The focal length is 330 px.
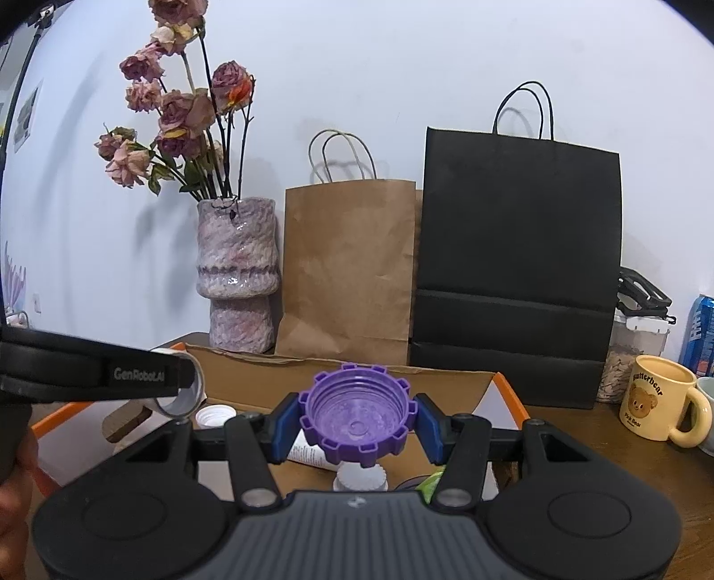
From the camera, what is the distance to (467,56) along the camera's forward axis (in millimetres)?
383

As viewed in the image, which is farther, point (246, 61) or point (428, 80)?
point (246, 61)

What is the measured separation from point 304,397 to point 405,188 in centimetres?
36.4

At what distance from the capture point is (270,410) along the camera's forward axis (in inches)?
13.10

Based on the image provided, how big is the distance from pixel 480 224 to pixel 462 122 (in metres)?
0.201

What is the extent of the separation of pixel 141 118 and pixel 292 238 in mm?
591

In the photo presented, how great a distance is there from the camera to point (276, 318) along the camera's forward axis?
55.7 cm

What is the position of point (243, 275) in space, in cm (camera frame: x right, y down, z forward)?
(-16.6, -6.8, 45.6)

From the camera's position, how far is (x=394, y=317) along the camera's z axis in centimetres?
44.1

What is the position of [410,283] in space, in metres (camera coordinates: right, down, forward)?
(0.068, -0.050, 0.433)

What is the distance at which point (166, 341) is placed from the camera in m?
0.691

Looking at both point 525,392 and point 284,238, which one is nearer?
point 525,392

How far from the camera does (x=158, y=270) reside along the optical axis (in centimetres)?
65.2

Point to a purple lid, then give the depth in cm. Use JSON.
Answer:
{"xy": [357, 417], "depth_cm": 14.2}

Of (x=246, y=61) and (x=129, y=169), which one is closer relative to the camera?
(x=129, y=169)

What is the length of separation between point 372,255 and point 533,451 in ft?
1.276

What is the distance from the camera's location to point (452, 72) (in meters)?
0.399

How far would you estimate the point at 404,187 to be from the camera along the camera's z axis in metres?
0.421
